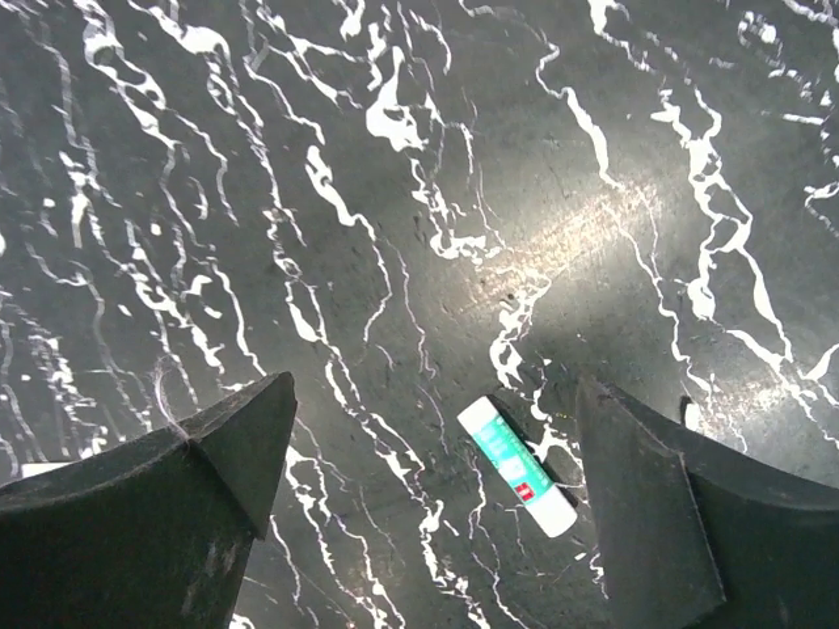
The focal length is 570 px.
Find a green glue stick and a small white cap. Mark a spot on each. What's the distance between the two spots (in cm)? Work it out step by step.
Green glue stick: pixel (500, 444), depth ≈ 30.8 cm
Small white cap: pixel (551, 510), depth ≈ 30.6 cm
Gap across the image ≈ 4.5 cm
Depth gap = 30.8 - 30.6 = 0.2 cm
Total distance = √(gap across the image² + depth gap²) = √(4.5² + 0.2²) = 4.5 cm
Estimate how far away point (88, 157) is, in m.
0.378
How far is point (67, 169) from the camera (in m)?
0.383
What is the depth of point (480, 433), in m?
0.310
